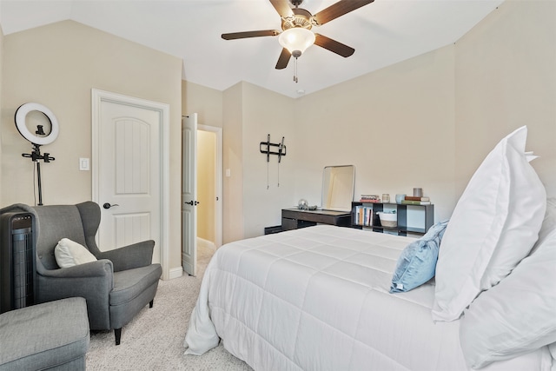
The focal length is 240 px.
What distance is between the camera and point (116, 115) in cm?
270

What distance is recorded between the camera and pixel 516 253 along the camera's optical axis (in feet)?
2.59

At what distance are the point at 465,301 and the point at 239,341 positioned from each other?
1211 mm

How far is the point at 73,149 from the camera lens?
2387mm

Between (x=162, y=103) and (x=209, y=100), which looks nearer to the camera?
(x=162, y=103)

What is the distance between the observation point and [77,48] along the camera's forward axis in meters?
2.42

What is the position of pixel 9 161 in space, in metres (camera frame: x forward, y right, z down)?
(2.08, -2.31, -0.21)

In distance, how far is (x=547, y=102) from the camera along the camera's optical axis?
1.64 metres

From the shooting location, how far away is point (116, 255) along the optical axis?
216 centimetres

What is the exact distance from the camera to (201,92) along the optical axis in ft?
12.7

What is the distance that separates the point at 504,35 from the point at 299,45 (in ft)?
5.77

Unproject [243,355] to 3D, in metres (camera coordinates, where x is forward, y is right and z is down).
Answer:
(1.43, -0.20, 1.00)

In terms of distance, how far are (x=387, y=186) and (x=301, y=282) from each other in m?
2.60

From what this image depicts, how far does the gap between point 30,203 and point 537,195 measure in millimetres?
3354

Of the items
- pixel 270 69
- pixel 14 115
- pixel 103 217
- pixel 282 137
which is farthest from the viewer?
pixel 282 137

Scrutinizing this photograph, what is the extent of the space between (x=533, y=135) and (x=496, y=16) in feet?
3.94

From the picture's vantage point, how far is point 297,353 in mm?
1143

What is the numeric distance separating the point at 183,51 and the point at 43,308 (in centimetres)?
281

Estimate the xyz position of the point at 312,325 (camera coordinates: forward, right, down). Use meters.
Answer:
(1.11, 0.16, 0.64)

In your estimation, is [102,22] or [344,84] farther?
[344,84]

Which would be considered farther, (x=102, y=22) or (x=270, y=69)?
(x=270, y=69)

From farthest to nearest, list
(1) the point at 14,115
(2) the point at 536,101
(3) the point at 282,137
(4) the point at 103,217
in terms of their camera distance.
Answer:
(3) the point at 282,137, (4) the point at 103,217, (1) the point at 14,115, (2) the point at 536,101

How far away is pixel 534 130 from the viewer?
1762 millimetres
